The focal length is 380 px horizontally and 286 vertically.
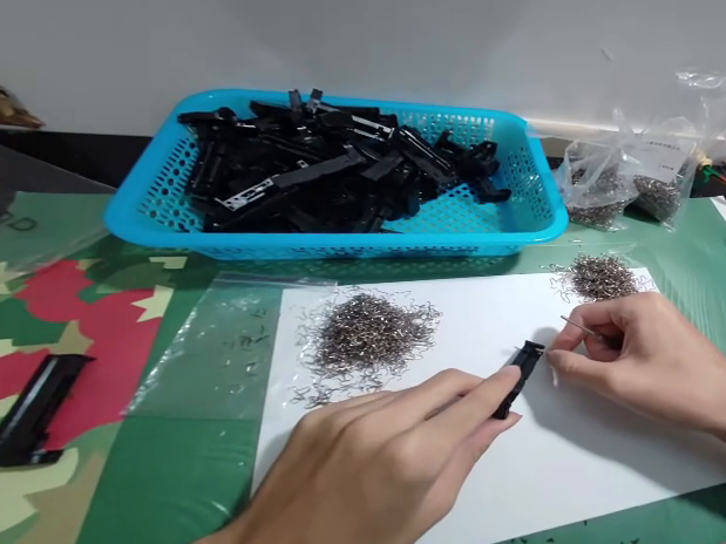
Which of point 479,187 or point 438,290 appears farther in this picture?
point 479,187

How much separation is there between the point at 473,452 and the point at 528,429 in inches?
2.10

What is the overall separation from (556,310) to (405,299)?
11.6 cm

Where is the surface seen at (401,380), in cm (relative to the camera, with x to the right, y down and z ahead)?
(2.5, 9.3, 25.5)

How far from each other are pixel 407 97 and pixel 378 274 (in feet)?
0.71

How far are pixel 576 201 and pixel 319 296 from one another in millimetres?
244

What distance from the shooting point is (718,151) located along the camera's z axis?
34.8 cm

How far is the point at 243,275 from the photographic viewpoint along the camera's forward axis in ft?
1.04

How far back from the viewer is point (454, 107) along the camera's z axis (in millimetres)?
346

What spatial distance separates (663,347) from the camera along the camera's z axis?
162 mm

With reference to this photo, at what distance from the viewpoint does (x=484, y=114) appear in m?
0.34

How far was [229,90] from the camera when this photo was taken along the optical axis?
349mm

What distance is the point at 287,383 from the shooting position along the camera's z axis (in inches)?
10.45

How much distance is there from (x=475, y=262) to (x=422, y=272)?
0.04 meters

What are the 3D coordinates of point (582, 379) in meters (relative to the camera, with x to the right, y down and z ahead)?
(0.116, 0.081, 0.184)

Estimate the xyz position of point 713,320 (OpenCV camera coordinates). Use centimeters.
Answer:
(28.4, 5.8, 23.8)

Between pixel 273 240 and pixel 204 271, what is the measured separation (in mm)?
57

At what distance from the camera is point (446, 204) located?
1.134ft

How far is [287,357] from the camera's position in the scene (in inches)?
10.83
